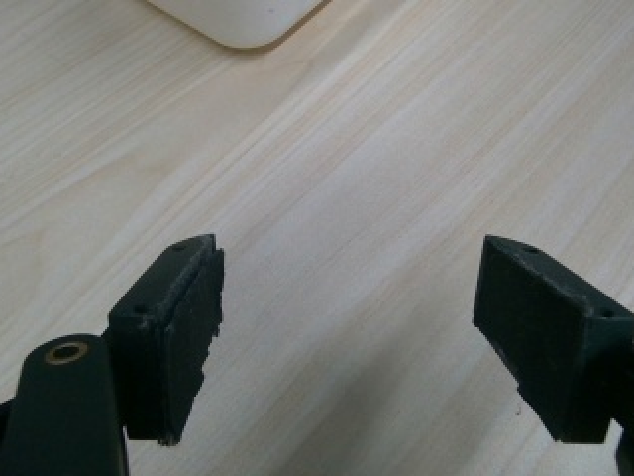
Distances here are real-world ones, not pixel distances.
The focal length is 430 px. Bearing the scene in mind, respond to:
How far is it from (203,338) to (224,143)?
0.106 meters

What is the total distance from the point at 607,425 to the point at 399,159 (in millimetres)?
117

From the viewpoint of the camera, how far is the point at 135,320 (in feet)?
0.223

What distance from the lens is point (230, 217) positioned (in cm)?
16.2

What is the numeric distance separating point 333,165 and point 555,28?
0.126 meters

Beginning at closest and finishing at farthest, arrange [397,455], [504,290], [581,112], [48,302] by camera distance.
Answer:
[504,290] < [397,455] < [48,302] < [581,112]

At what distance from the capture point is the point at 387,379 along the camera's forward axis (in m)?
0.134

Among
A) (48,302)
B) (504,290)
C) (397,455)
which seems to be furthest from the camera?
(48,302)

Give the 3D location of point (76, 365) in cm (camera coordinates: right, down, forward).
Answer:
(-3.6, 1.9, 6.4)

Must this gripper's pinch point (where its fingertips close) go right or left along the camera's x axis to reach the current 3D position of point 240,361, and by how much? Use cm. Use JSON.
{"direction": "left", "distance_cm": 3.3}

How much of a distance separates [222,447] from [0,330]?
8.9 cm

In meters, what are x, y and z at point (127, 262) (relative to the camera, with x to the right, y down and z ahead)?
(-0.069, 0.009, 0.155)

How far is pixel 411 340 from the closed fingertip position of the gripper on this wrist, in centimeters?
4.3

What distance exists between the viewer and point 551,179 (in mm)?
163

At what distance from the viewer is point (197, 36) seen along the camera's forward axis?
20.6cm

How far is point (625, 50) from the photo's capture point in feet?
0.622

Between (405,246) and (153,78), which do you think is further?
(153,78)

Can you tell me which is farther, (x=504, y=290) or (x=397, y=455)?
(x=397, y=455)

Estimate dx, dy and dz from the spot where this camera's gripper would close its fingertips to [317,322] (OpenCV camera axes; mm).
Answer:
(-8, 20, 29)

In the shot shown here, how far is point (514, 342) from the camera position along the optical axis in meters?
0.088

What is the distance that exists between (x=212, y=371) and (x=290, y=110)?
0.110 m

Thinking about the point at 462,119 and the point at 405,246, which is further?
the point at 462,119

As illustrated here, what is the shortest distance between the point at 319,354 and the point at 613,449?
8.1 centimetres

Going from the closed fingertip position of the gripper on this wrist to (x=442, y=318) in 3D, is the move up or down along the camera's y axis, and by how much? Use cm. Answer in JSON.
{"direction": "down", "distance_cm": 1.9}

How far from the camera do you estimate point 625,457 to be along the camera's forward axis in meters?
0.065

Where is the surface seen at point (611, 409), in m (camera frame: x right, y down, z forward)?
(0.048, 0.028, 0.071)

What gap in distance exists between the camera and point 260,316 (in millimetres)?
145
